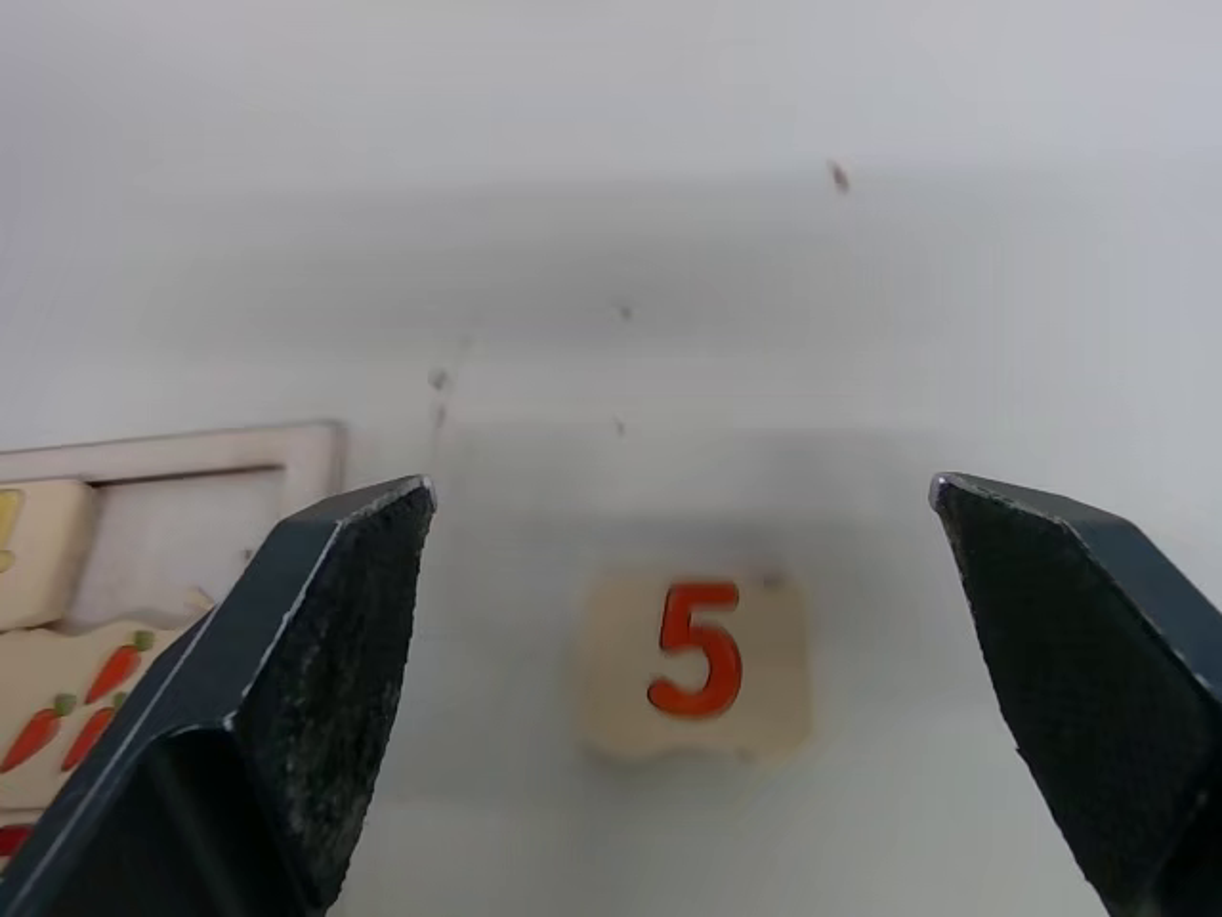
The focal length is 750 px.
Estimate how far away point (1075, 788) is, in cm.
7.2
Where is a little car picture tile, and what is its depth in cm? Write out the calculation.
Position in the image: (690, 660)
Edge pixels: (579, 664), (806, 664)
Size in the image = 806 - 579 = 227 px
Actual size: about 3.7 cm
Depth = focal length * actual size / size in the image = 750 * 3.7 / 227 = 12.2 cm
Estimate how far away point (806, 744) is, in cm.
11.3
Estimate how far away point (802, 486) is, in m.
0.13
